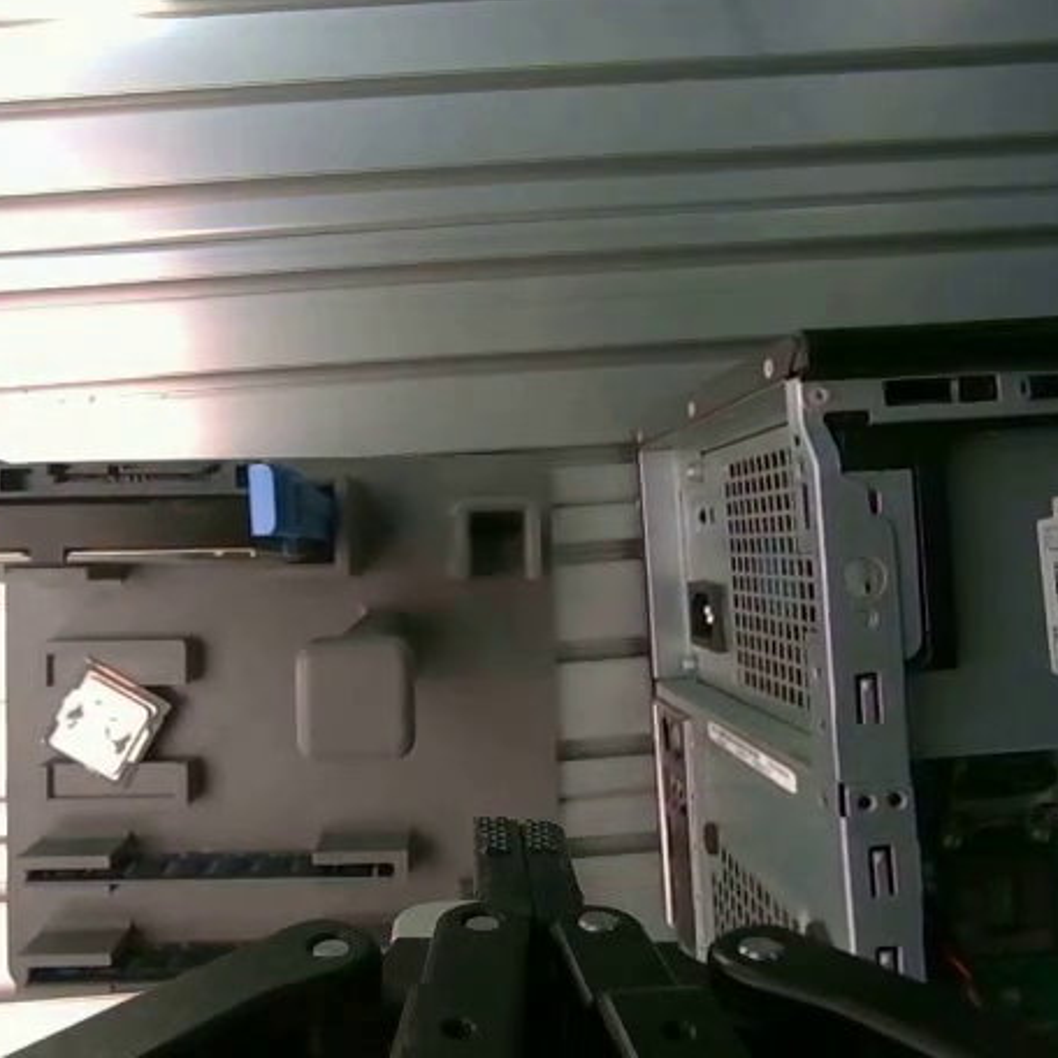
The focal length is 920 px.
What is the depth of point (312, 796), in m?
0.364
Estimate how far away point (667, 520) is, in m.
0.367
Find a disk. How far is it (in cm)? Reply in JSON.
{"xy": [107, 513], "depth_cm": 21.8}
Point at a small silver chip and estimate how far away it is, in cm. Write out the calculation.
Position in the image: (100, 722)
Endpoints: (81, 764), (132, 680)
Size in pixels = sqrt((132 - 81)**2 + (764 - 680)**2) = 98 px
Real size ~ 3.7 cm
Depth = focal length * real size / size in pixels = 920 * 3.7 / 98 = 34.7 cm
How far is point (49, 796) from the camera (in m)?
0.350
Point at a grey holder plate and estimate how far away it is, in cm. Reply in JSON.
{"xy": [409, 583], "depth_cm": 36.9}
